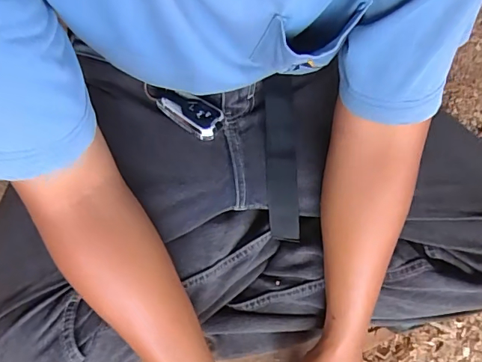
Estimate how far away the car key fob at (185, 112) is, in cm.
49.6
